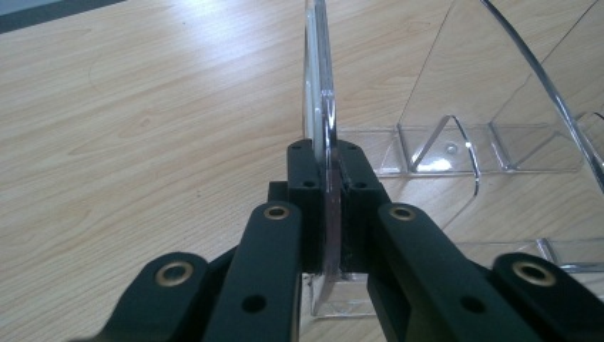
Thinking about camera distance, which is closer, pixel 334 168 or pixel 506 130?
pixel 334 168

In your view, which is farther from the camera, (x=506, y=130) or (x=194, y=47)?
(x=194, y=47)

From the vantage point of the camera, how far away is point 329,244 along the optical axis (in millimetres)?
84

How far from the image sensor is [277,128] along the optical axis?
26.0 cm

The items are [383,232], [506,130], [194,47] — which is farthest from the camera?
[194,47]

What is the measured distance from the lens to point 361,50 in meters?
0.31

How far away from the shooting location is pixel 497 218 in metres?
0.22

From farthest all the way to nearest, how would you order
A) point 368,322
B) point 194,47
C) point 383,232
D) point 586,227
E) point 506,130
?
point 194,47, point 506,130, point 586,227, point 368,322, point 383,232

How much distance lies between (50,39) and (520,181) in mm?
464

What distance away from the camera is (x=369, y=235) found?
83 mm

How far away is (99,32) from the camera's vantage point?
33.0cm

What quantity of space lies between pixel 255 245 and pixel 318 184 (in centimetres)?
2.8

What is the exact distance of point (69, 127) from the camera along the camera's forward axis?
261 mm

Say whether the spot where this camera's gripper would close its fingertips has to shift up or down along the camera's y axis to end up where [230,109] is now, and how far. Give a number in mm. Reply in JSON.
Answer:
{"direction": "up", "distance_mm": 50}

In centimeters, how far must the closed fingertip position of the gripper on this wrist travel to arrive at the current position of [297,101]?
17.8

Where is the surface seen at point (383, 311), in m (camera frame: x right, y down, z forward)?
(0.020, 0.034, 0.074)

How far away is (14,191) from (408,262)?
0.29m

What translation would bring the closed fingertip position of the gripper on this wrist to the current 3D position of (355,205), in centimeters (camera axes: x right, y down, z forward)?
(1.0, 1.4, -2.3)

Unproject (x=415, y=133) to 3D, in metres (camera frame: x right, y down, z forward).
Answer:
(0.094, -0.032, 0.257)

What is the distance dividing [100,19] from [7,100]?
0.13m

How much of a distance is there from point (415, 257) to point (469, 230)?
17.9 centimetres

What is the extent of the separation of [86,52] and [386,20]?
1.047 ft

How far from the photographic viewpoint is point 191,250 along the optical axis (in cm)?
20.6

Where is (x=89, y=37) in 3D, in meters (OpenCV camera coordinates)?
(-0.226, -0.142, 0.325)

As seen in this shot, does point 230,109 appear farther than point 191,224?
Yes

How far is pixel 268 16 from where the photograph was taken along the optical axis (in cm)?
34.5

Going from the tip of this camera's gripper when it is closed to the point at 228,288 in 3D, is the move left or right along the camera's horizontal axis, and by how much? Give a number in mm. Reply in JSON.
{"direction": "left", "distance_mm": 18}
